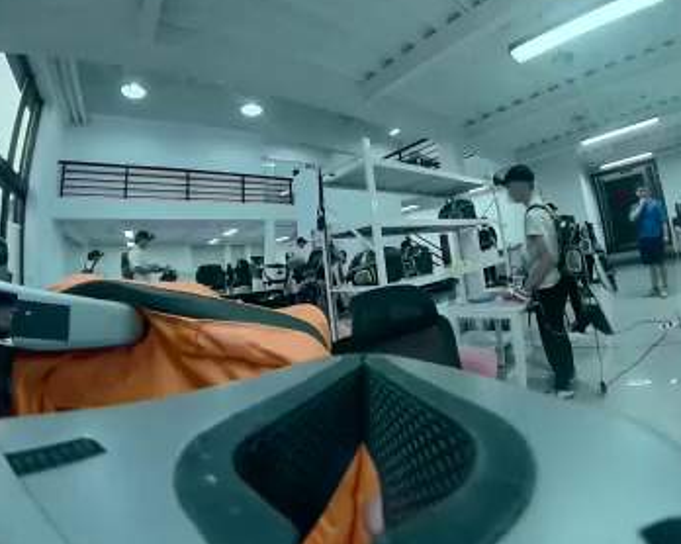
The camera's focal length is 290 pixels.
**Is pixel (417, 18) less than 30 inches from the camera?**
No

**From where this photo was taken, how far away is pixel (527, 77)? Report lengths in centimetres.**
239.5 centimetres.

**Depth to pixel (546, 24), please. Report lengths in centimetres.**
It's about 154.7 centimetres away.

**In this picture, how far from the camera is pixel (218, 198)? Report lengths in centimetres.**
Estimated at 728.0 centimetres.

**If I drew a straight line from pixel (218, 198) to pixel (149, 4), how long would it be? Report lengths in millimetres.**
roughly 6560 millimetres

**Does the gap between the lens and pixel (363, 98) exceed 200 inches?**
No

